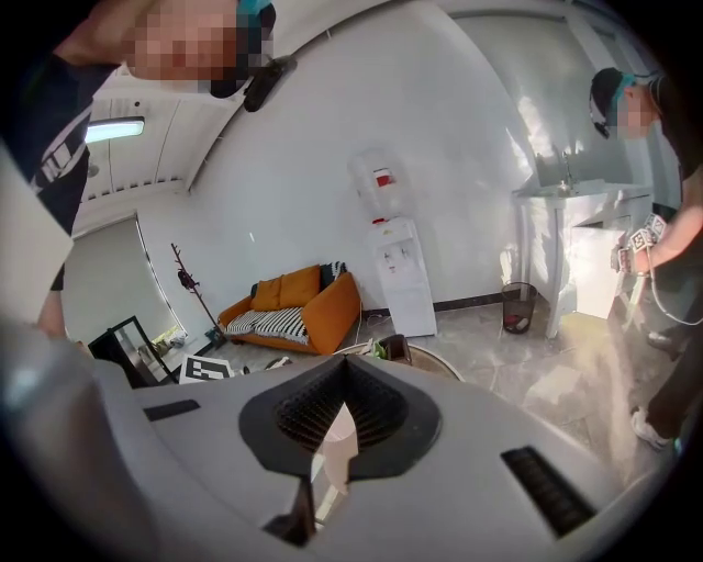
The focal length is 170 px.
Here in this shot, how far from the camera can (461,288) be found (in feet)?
3.782

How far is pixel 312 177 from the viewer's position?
1298 mm

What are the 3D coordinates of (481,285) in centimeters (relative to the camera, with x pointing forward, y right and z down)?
(107.9, 102.0, 8.9)

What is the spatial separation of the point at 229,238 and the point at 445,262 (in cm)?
277.0

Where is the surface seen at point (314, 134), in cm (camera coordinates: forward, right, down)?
(113.4, -29.1, -117.9)

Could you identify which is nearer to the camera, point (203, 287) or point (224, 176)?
point (224, 176)

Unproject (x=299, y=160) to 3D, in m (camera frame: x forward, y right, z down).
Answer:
(1.284, -0.448, -1.021)

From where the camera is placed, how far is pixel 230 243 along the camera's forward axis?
217.9 cm

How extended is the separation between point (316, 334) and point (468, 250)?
3.977 feet

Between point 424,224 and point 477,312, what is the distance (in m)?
0.801

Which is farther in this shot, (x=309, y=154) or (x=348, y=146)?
(x=309, y=154)

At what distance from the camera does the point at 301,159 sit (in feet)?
4.170

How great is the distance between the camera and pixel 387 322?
4.730ft

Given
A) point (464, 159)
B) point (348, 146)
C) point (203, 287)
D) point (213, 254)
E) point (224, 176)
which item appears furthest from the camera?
point (213, 254)

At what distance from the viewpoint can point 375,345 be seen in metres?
0.459

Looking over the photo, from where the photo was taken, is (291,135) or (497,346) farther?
(291,135)

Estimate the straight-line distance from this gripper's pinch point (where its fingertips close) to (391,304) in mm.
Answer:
1072

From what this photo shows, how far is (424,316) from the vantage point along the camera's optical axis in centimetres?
105.8

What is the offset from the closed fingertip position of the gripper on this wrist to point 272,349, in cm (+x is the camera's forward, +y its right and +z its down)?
(157.0, -85.3, 79.5)

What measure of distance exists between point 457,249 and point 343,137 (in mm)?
1211

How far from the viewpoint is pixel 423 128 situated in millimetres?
843

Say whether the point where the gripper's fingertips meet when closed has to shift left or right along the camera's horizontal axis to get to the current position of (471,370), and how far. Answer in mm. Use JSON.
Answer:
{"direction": "right", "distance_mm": 698}

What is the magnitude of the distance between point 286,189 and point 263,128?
770 millimetres

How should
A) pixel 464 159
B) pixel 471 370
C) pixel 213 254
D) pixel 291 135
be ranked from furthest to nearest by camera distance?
pixel 213 254
pixel 291 135
pixel 464 159
pixel 471 370

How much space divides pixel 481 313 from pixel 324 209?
1.538m

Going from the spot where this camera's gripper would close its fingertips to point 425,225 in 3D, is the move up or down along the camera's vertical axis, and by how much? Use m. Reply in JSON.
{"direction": "up", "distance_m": 0.405}

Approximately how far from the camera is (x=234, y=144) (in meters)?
1.484
